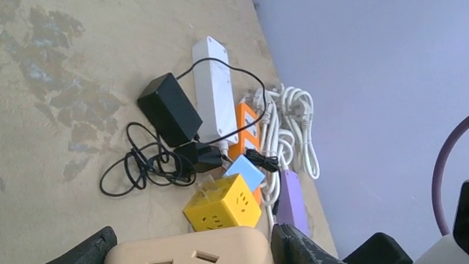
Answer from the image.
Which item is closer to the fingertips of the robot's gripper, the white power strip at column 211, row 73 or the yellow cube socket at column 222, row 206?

the yellow cube socket

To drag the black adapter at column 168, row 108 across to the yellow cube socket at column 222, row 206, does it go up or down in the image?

down

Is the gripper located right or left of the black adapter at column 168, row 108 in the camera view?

right

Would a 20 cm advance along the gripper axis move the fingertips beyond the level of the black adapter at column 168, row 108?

no

